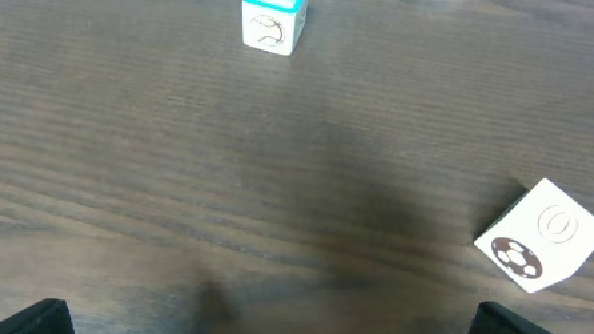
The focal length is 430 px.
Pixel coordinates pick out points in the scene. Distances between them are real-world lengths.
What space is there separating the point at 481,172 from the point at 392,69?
0.244 feet

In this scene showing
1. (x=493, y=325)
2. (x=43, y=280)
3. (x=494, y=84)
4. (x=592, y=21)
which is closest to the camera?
(x=493, y=325)

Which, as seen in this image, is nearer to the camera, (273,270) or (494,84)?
(273,270)

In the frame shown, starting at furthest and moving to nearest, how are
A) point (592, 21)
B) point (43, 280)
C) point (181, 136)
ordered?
point (592, 21) > point (181, 136) > point (43, 280)

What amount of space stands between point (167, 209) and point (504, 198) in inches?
6.27

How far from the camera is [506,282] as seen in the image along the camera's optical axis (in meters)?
0.192

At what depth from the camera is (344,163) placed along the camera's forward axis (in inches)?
8.48

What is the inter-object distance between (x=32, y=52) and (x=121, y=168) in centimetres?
9.7

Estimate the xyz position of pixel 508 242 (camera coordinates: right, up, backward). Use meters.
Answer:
(0.084, -0.031, -0.179)

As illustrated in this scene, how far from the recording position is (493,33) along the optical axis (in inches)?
10.62

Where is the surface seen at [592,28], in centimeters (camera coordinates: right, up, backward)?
(18.2, 8.6, -27.9)

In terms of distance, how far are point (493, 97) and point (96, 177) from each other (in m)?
0.212

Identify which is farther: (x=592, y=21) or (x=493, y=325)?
(x=592, y=21)

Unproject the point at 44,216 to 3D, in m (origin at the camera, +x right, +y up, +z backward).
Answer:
(-0.115, -0.022, -0.188)

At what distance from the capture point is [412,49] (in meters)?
0.257

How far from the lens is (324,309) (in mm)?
180

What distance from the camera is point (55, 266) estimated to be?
0.582 ft

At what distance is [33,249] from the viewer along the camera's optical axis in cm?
18.0

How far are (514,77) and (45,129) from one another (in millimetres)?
255

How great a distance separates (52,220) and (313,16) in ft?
0.604

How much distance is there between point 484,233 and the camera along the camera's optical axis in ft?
0.666

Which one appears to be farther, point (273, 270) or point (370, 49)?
point (370, 49)

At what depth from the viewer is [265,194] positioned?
0.666 ft
